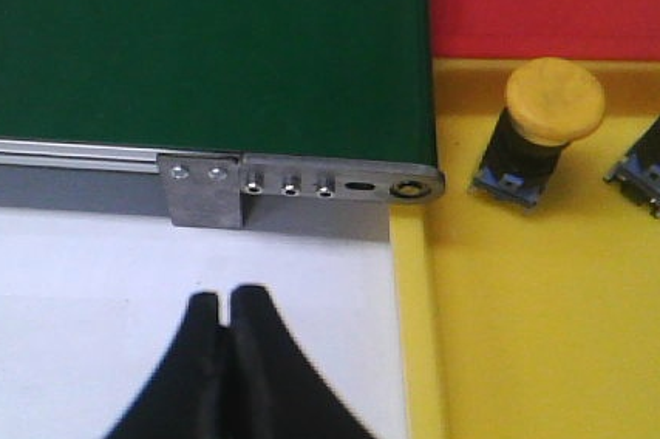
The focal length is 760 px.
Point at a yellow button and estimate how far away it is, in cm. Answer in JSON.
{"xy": [555, 98], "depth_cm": 30.0}
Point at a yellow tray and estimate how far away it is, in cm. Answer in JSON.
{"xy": [561, 325], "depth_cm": 33.1}
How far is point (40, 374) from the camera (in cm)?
33.0
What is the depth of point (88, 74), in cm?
31.9
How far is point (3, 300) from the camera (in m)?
0.35
